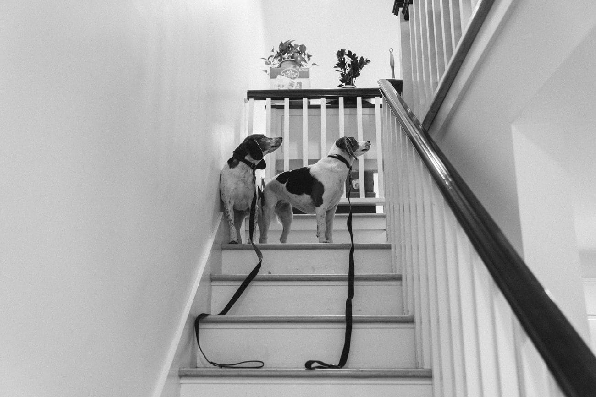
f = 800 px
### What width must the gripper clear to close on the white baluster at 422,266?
Best guess: 3 cm.

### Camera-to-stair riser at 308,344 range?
Depth: 327 cm.

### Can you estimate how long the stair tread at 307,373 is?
I'd guess 94 cm.

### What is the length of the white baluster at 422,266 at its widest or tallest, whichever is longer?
About 80 cm, I think.

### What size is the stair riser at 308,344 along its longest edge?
My estimate is 87 cm.

